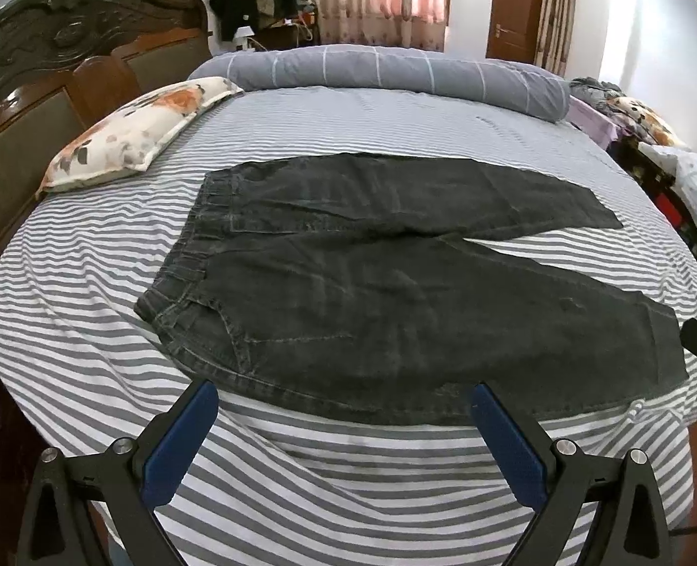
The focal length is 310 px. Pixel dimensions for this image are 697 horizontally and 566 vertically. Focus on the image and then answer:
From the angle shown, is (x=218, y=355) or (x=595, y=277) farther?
(x=595, y=277)

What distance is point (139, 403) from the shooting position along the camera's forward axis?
0.650 feet

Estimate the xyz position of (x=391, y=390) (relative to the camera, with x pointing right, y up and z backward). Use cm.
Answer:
(3.7, -9.1, -24.3)

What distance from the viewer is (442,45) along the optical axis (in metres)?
2.40

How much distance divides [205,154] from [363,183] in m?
0.34

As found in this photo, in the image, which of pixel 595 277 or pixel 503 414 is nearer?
pixel 503 414

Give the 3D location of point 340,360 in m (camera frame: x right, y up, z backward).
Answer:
(-0.007, -0.066, -0.255)

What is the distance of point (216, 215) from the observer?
0.36 m

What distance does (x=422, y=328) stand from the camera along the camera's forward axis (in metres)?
0.28

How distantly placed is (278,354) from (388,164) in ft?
1.21

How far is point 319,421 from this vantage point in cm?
22.8

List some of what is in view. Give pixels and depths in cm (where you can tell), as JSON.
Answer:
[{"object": "pants", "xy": [392, 293], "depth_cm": 30.4}, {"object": "striped bedsheet", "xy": [69, 314]}, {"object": "rolled grey duvet", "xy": [392, 70], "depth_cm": 85.4}, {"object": "floral pillow", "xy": [133, 130], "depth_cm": 45.0}, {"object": "carved headboard", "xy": [45, 56]}]

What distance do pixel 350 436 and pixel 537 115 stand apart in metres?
1.26

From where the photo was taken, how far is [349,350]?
0.857ft

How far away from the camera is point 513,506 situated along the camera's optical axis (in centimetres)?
16.9

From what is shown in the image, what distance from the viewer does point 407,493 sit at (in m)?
0.19

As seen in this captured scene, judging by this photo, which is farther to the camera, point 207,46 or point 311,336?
point 207,46

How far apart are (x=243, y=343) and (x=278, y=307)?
4.8 cm
